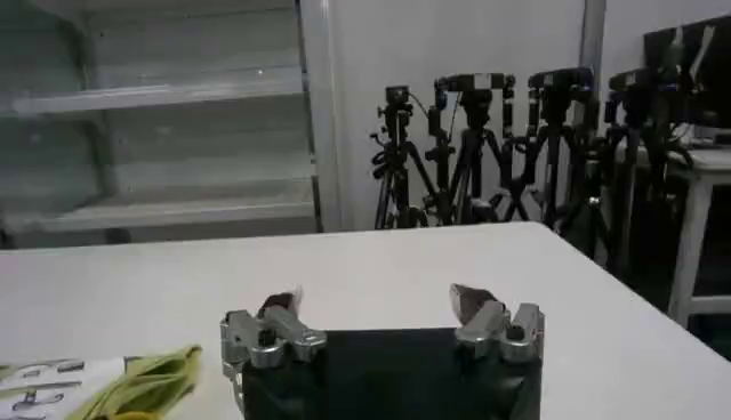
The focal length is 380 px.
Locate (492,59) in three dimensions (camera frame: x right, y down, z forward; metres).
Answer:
(0.516, -0.662, 1.583)

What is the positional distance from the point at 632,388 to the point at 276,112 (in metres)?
1.392

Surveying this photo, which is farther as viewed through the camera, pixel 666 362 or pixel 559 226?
pixel 559 226

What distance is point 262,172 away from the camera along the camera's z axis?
1510mm

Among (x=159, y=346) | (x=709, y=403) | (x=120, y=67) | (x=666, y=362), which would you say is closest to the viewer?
(x=709, y=403)

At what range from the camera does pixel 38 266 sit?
2.062 ft

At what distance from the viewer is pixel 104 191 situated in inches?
58.61

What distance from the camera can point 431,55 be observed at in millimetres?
1575

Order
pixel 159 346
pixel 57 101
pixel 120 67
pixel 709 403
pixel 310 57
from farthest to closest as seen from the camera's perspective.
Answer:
pixel 120 67
pixel 57 101
pixel 310 57
pixel 159 346
pixel 709 403

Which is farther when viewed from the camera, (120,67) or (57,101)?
(120,67)

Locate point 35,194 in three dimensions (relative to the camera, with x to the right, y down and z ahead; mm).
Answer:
(-1075, -73, 1203)

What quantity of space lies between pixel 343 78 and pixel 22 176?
114.7cm

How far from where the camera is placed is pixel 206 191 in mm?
1403

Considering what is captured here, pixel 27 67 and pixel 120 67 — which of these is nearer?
pixel 27 67

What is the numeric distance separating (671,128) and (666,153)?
111 millimetres

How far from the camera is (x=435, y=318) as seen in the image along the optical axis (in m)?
0.403

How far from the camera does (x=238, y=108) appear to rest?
1.448 metres

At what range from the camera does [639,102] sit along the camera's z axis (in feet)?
3.970

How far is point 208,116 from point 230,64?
0.218 metres

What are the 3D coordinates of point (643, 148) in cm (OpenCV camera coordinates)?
(87.5, -21.9, 119.9)

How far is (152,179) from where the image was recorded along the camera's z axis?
4.993ft

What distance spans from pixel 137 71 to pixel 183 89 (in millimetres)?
561

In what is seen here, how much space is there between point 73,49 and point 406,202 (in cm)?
135.7
